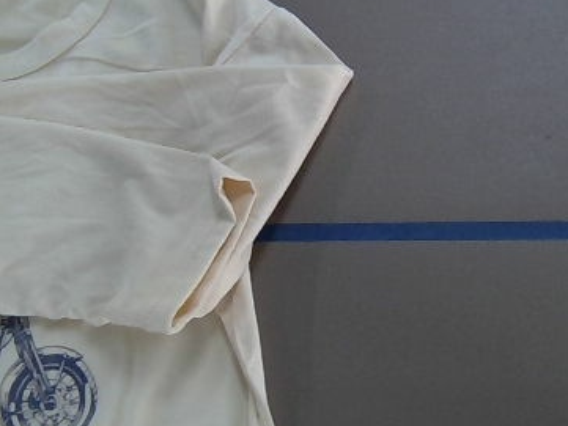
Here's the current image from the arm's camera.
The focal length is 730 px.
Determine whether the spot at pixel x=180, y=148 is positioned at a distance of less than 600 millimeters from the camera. yes
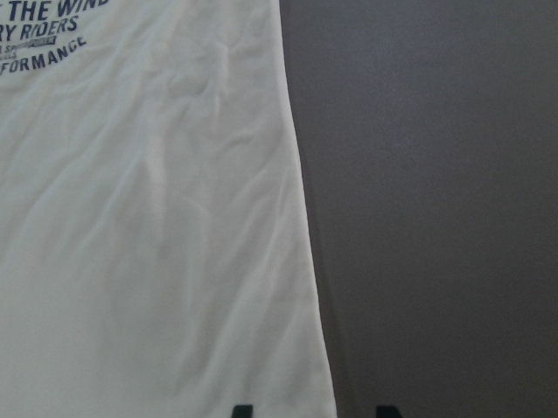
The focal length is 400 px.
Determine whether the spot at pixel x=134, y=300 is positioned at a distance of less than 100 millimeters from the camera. no
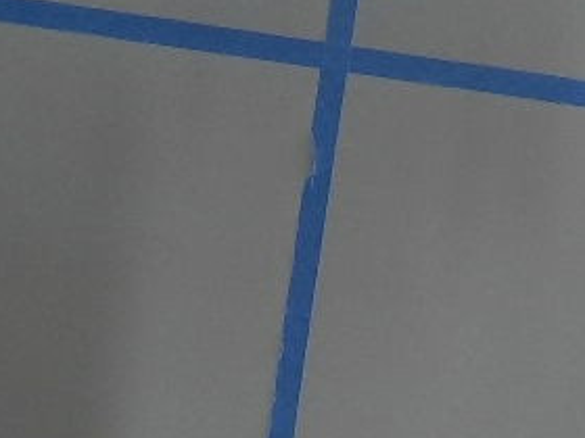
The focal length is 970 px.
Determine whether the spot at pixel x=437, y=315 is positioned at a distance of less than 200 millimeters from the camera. no
